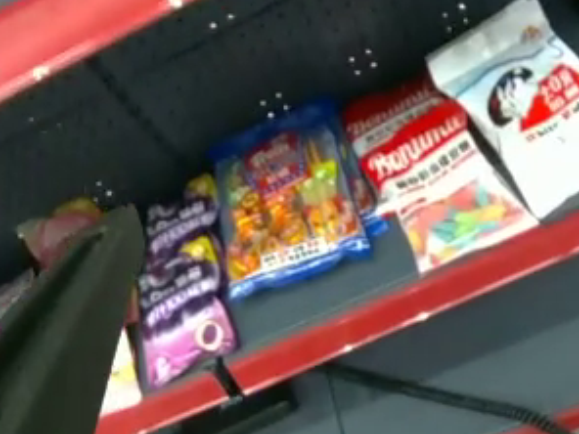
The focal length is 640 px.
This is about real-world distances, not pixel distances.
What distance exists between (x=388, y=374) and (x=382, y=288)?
407 mm

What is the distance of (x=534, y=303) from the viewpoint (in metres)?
0.976

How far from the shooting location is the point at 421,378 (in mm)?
984

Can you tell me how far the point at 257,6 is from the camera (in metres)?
0.719

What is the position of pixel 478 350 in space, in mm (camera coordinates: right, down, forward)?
(292, 208, 971)

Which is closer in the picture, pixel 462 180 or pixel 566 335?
pixel 462 180

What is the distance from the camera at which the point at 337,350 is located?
0.671m

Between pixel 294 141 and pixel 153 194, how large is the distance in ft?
0.730

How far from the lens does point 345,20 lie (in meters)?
0.750

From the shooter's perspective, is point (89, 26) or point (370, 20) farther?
point (370, 20)

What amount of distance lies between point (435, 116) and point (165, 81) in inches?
12.10

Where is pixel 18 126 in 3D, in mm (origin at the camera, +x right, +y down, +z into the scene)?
(-304, -101, 773)

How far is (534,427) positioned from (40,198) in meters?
0.739

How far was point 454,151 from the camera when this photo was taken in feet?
2.153

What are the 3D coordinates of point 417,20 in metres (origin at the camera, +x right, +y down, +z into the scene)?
(0.151, -0.228, 0.766)

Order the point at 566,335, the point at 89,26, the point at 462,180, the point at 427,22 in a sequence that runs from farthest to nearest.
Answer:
the point at 566,335
the point at 427,22
the point at 462,180
the point at 89,26

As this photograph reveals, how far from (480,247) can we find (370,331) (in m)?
0.141

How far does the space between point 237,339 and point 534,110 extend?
387mm

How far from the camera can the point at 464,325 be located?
1.002m

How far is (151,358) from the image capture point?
0.711 metres

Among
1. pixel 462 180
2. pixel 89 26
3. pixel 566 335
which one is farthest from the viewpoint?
pixel 566 335

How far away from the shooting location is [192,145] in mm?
834
